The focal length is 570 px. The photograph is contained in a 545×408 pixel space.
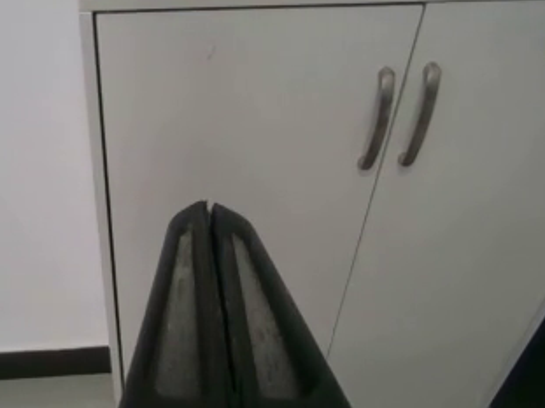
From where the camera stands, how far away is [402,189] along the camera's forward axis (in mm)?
523

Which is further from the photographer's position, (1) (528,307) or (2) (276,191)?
(1) (528,307)

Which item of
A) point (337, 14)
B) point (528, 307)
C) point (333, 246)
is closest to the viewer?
point (337, 14)

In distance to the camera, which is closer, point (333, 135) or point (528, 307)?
point (333, 135)

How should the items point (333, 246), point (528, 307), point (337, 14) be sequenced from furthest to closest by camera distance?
point (528, 307)
point (333, 246)
point (337, 14)

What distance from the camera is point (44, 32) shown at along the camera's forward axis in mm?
601

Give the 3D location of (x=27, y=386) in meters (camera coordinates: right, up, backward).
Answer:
(-0.399, -0.298, -0.873)

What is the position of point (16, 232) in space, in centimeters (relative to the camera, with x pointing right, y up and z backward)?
(-34.3, -3.6, -73.0)

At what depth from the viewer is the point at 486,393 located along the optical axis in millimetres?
744

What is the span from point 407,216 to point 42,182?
0.437 meters

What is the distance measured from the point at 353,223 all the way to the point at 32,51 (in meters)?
0.387

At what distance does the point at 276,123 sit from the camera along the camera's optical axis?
44.7 centimetres

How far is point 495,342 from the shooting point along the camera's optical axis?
68.8 centimetres

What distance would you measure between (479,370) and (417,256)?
0.747ft

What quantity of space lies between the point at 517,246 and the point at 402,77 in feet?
0.783

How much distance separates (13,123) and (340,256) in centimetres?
40.5

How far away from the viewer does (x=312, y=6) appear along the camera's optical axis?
406 mm

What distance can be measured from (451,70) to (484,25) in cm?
3.6

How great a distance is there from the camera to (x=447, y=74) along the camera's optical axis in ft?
1.530

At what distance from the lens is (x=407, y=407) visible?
0.741 m

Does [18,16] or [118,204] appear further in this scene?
[18,16]

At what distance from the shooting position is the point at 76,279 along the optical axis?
0.802m

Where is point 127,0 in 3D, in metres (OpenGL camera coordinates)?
(-0.091, 0.127, -0.359)
